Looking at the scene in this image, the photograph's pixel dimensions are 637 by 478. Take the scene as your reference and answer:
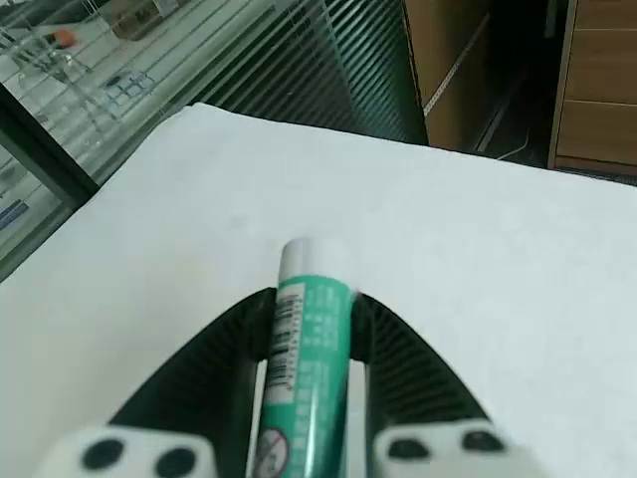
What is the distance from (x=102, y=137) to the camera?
609mm

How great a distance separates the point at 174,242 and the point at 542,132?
4.535ft

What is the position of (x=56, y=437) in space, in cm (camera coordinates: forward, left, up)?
(36.9, 22.4, -16.3)

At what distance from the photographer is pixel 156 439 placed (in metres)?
0.077

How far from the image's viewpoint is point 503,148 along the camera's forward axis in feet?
4.892

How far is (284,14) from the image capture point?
2.703 ft

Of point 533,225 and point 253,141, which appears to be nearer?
point 533,225

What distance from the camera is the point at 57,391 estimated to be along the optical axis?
1.306 ft

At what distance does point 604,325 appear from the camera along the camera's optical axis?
31.1cm

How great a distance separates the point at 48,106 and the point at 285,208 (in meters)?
0.335

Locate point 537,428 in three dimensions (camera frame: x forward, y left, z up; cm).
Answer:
(28.2, -13.1, -11.9)

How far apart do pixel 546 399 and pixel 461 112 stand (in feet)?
4.344

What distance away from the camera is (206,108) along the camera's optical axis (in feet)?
2.112

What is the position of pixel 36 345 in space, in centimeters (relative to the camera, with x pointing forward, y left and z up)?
(44.1, 28.6, -10.4)

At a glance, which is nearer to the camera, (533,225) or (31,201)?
(533,225)

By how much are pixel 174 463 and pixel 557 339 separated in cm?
30.5

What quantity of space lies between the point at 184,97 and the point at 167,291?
1.247 feet

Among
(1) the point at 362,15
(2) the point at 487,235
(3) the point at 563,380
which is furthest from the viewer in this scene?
(1) the point at 362,15

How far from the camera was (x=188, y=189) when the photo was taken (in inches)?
21.04

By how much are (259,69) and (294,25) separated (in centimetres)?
12.2

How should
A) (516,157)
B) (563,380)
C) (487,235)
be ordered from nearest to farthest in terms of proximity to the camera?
(563,380) < (487,235) < (516,157)

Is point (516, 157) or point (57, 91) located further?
point (516, 157)

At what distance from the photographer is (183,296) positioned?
0.430 meters
